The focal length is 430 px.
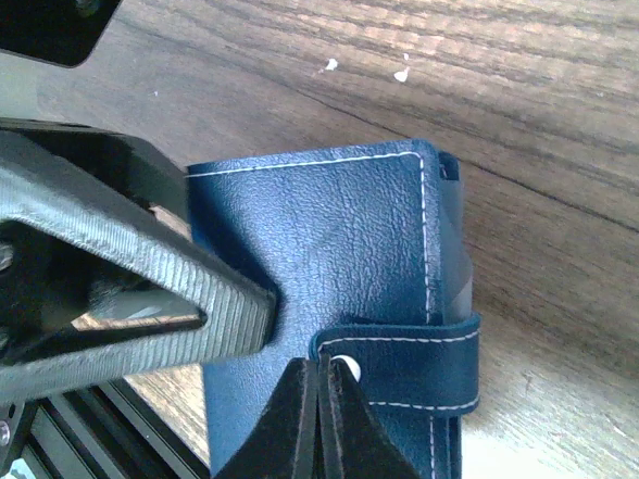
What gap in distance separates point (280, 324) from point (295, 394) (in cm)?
3.6

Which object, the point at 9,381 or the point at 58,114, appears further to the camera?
the point at 58,114

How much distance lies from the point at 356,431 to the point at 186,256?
56 millimetres

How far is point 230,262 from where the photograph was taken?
11.7 centimetres

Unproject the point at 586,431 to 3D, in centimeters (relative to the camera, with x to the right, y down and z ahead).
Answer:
(8.4, 6.1, 13.5)

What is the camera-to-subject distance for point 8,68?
11.0cm

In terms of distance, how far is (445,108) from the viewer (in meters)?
0.160

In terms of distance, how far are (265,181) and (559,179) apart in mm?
99

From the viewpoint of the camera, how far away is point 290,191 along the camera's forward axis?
0.351ft

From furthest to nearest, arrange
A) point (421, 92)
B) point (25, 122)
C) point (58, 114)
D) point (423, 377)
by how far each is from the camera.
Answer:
point (58, 114) > point (421, 92) > point (25, 122) > point (423, 377)

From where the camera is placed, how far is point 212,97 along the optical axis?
0.707 ft

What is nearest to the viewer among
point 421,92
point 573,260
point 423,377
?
point 423,377

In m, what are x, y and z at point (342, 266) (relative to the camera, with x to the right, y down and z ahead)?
(0.006, 0.006, 0.102)

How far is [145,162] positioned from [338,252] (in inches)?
2.97

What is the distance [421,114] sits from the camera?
0.538ft

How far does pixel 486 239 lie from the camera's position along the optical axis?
0.151 m

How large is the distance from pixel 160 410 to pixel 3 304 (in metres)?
0.146

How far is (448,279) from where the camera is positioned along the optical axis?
10.0 centimetres

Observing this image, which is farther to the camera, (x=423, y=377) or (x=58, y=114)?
(x=58, y=114)

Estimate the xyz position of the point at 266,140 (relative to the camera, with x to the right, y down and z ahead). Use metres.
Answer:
(-0.025, -0.046, 0.198)

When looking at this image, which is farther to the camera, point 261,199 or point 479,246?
point 479,246

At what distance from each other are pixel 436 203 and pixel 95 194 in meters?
0.078

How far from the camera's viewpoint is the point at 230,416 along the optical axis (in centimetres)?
12.3
